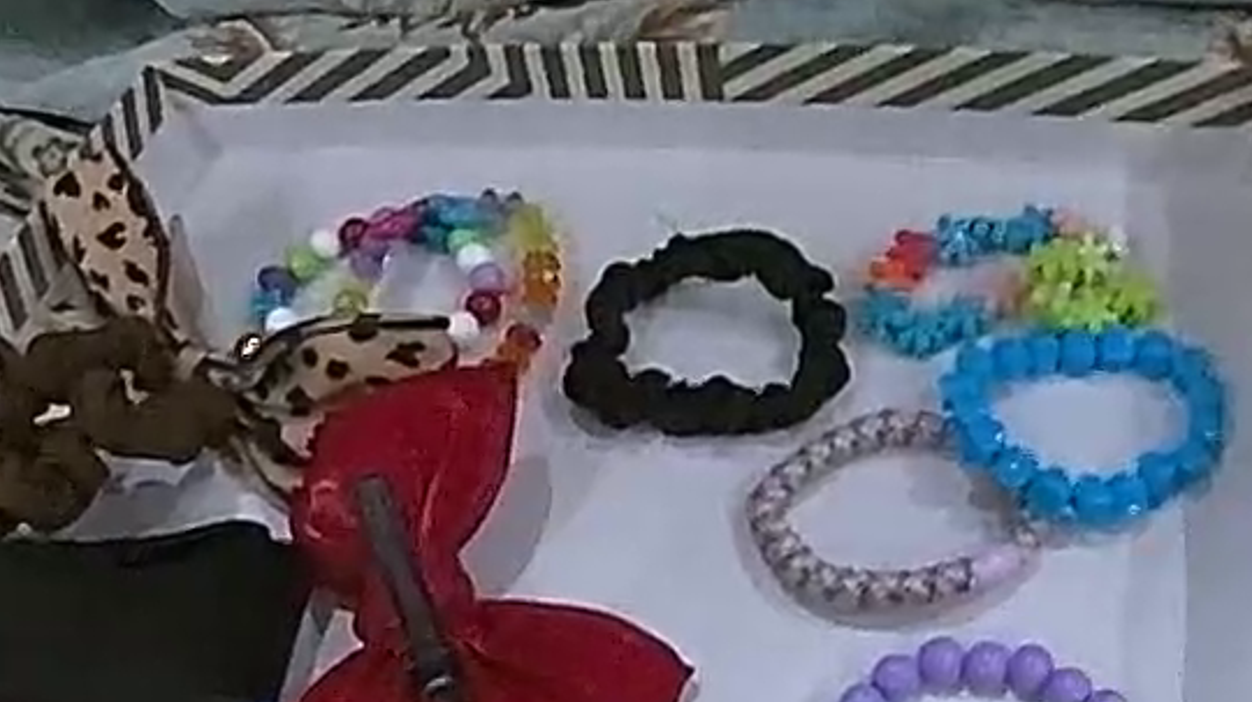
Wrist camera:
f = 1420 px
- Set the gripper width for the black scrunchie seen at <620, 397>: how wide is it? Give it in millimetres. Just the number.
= 64
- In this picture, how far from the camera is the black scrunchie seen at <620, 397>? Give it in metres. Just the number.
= 0.33
